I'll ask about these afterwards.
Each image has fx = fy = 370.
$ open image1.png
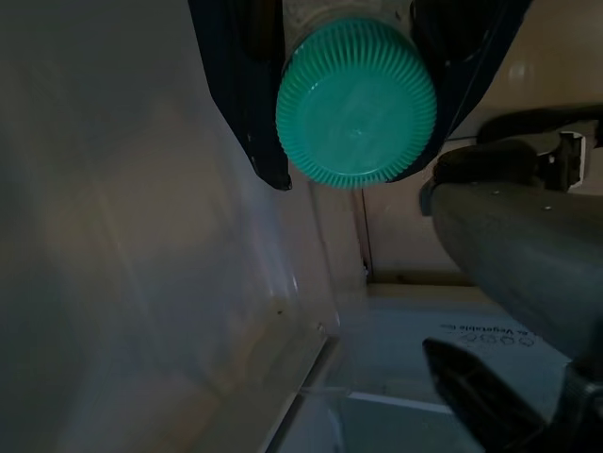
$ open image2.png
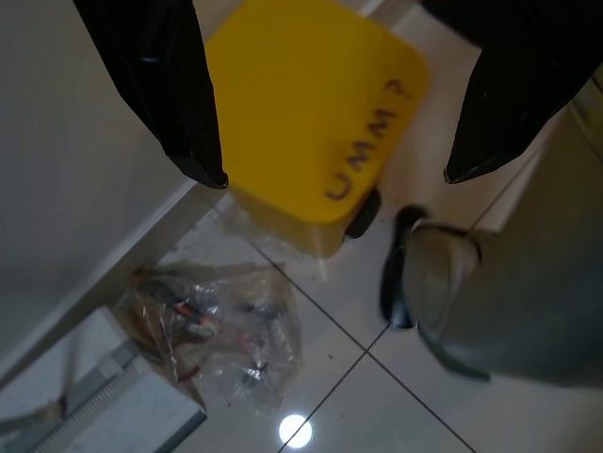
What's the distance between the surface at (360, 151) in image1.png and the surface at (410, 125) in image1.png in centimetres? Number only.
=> 1
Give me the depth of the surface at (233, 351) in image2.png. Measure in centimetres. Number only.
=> 53
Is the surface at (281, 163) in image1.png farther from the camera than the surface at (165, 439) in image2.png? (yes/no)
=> no
